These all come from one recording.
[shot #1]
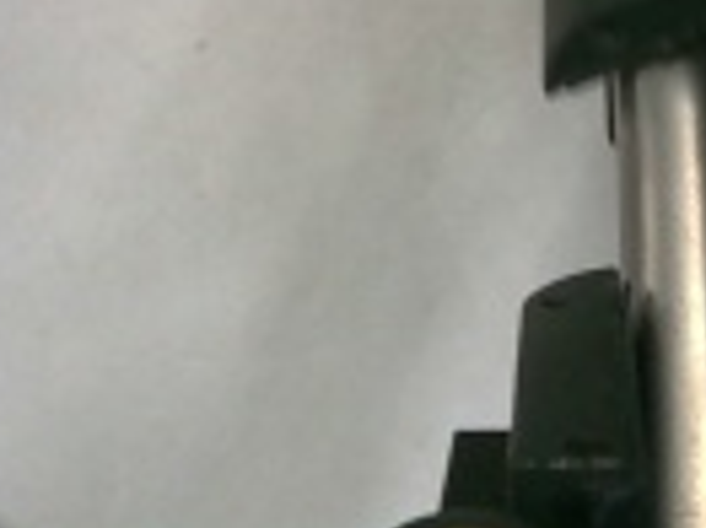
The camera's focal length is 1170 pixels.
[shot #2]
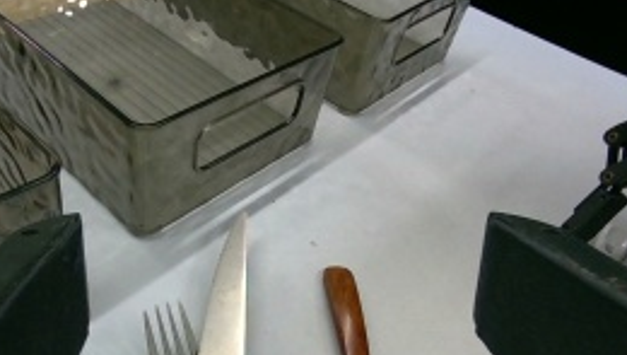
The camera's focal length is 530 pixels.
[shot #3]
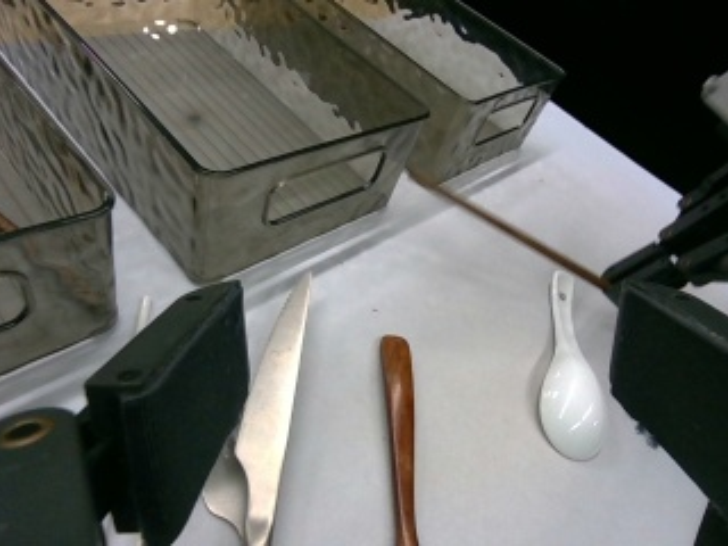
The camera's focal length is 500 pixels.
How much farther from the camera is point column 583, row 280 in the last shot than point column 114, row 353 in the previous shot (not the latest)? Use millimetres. 137 millimeters.
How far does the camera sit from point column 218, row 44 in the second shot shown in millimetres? 391 millimeters.
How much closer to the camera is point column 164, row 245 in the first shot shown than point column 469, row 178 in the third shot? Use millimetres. 228 millimeters.
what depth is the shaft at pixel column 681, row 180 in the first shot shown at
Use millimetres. 93 millimeters.
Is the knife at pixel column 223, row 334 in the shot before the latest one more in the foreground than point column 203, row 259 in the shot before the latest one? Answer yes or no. Yes.
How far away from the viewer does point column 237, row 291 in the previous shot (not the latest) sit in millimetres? 241 millimeters.
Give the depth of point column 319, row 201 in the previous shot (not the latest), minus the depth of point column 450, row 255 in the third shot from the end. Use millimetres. 152 millimeters.
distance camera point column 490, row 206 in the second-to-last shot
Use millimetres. 357 millimeters.
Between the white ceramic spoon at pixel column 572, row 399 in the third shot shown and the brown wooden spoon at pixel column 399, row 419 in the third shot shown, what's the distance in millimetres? 108 millimeters.
